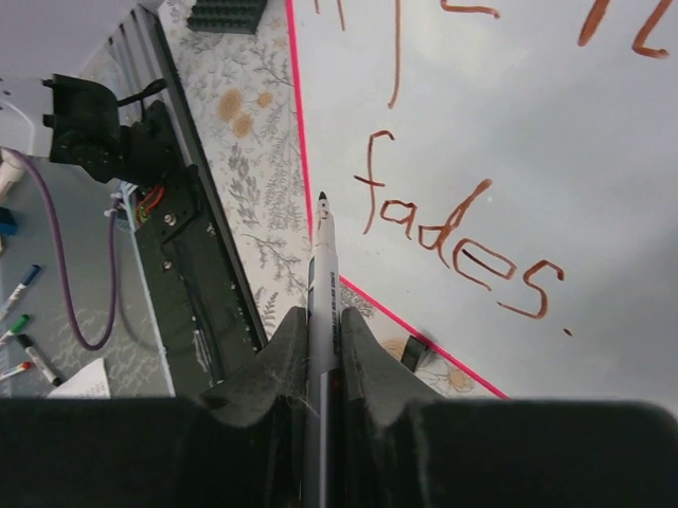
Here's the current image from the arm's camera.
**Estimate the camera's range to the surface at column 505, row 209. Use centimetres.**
22.5 cm

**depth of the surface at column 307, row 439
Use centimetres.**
9.5 cm

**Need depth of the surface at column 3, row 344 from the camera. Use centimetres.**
71.0 cm

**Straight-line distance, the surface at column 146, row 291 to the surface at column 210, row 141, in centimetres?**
19.7 cm

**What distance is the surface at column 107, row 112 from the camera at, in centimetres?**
48.0 cm

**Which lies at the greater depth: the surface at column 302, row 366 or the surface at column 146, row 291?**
The surface at column 146, row 291

